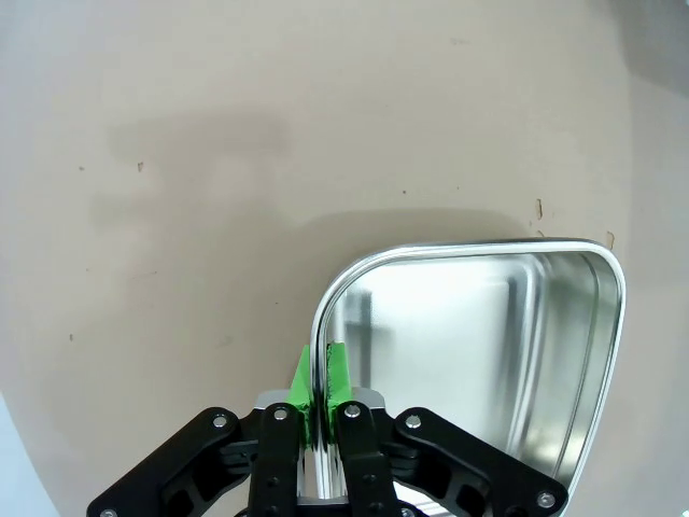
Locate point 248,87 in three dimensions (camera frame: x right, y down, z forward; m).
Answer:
(-0.039, -0.079, 0.158)

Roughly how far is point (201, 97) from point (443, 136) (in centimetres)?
11.2

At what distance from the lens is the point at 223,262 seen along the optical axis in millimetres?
171

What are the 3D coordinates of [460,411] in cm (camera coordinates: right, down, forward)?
(6.8, 7.9, 19.6)

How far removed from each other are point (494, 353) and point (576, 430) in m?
0.064

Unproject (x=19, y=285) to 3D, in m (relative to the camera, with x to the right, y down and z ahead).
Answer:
(-0.169, 0.010, 0.161)

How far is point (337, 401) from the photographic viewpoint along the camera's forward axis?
116 millimetres

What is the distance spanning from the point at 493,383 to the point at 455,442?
114mm

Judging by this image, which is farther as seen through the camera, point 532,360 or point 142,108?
point 532,360

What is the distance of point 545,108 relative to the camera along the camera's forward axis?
6.80 inches

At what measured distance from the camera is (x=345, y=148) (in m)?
0.167

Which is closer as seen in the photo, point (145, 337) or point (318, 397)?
point (318, 397)

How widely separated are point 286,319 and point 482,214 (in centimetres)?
10.6

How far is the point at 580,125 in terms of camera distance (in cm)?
17.6

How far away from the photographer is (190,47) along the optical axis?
0.151m

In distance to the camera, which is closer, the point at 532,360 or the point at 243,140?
the point at 243,140

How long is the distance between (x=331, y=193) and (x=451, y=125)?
0.066m

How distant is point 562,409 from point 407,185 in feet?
0.474

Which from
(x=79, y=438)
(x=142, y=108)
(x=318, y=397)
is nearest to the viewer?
(x=318, y=397)

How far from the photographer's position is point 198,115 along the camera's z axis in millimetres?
158

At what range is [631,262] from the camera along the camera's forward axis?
0.639ft

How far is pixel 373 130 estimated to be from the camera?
0.167 metres

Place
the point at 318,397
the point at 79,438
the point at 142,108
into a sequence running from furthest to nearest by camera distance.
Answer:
the point at 79,438 > the point at 142,108 > the point at 318,397
